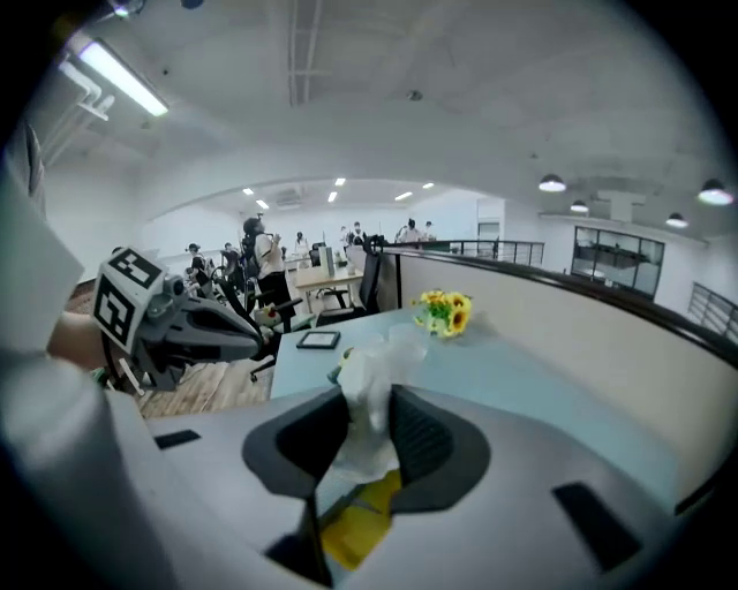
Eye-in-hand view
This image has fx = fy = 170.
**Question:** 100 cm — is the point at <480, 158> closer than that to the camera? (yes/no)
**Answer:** no

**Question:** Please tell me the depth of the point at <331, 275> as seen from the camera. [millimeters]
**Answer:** 1929 mm

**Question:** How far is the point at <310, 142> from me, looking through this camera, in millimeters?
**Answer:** 2005 mm

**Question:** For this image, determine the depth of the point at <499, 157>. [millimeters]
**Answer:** 2836 mm

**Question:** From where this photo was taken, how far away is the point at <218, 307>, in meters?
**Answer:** 0.189 m

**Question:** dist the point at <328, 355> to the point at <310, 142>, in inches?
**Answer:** 116.5 in

